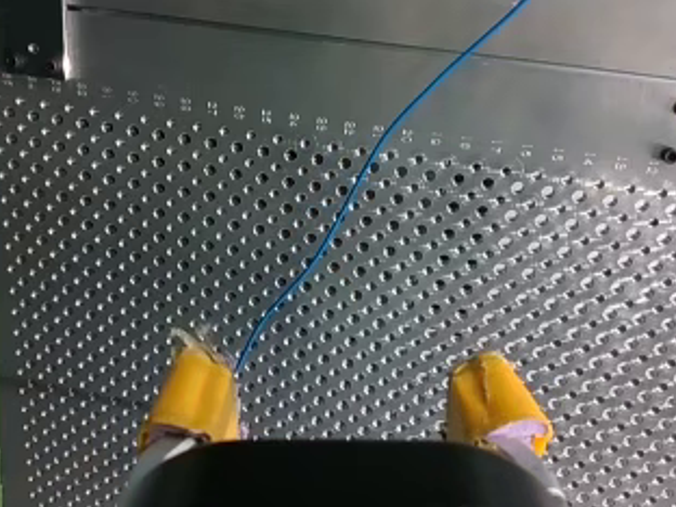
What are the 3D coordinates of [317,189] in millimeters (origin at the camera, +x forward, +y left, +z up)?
(476, 15, 46)

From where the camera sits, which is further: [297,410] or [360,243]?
[297,410]

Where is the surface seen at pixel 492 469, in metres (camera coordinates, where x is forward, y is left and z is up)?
(0.080, -0.019, -0.027)

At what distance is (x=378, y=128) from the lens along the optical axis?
450 mm

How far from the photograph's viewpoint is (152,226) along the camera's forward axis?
0.508 meters

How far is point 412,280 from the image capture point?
48.6 cm

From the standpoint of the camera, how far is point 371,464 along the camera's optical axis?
80 mm

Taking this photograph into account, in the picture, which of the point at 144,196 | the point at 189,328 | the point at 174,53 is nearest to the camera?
the point at 174,53

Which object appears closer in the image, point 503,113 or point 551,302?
point 503,113

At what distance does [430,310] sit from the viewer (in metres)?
0.488

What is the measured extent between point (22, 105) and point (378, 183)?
27.3cm

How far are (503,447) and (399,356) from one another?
1.315ft

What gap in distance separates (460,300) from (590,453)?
162mm

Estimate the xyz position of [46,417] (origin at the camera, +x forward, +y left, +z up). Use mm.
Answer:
(594, 267, -150)

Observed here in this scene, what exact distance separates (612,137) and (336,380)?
26.9cm

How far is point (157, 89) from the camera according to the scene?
1.542ft

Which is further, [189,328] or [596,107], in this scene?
[189,328]

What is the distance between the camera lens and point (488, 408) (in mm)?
117

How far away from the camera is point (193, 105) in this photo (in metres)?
0.469

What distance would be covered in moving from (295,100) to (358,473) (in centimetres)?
39.9

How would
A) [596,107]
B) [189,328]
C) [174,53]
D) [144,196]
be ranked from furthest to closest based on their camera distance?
[189,328] → [144,196] → [174,53] → [596,107]

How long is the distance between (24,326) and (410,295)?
1.100 ft

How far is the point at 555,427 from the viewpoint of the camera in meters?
0.501
